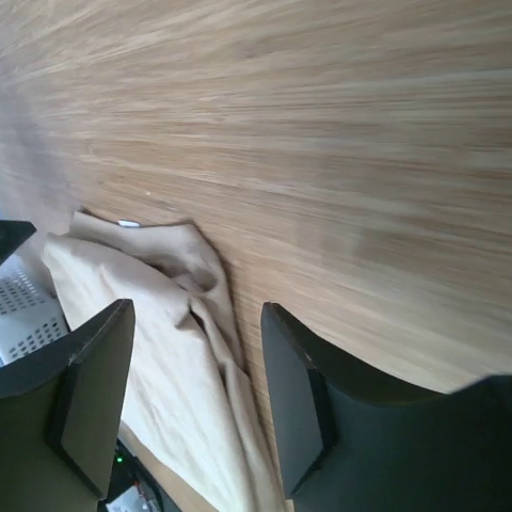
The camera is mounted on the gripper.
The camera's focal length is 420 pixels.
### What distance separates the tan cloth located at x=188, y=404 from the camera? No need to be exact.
about 0.27 meters

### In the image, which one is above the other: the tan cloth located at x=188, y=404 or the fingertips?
the fingertips

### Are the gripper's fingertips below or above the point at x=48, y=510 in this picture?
above

